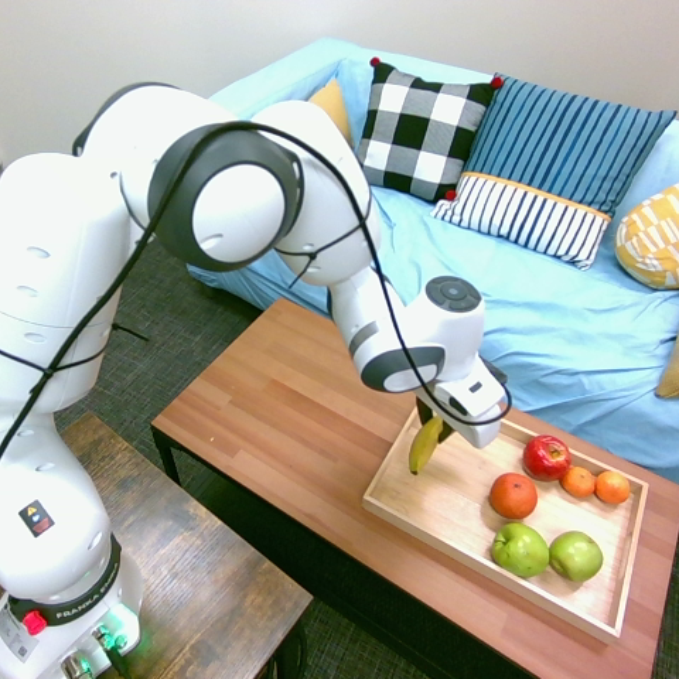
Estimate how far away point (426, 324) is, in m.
0.71
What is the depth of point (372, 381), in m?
0.74
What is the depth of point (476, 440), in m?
0.84
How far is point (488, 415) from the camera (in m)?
0.80
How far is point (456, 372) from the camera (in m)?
0.79
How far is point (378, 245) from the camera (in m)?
0.55
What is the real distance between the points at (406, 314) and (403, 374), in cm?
7.7
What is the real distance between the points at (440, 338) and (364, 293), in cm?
12.2
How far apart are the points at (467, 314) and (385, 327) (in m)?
0.10
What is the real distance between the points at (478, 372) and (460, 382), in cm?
3.2
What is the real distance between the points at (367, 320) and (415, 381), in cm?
10.1
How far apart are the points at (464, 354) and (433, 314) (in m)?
0.09
